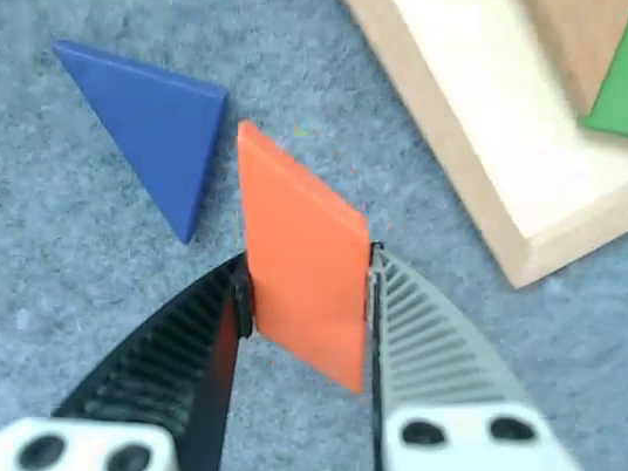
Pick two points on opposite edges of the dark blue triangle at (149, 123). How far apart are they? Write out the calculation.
Actual size ~ 3.1 cm
Opposite edges: (117, 145), (210, 83)
Apparent size = sqrt((210 - 117)**2 + (145 - 83)**2) = 112 px
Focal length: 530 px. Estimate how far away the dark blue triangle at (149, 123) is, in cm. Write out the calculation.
Distance from the camera = focal length * actual size / apparent size = 530 * 3.1 / 112 = 14.7 cm
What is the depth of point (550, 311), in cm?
17.1
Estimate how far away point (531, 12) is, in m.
0.139
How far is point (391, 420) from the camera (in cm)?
7.6
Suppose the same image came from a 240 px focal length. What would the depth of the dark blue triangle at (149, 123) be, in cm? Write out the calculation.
Distance from the camera = focal length * actual size / apparent size = 240 * 3.1 / 112 = 6.6 cm
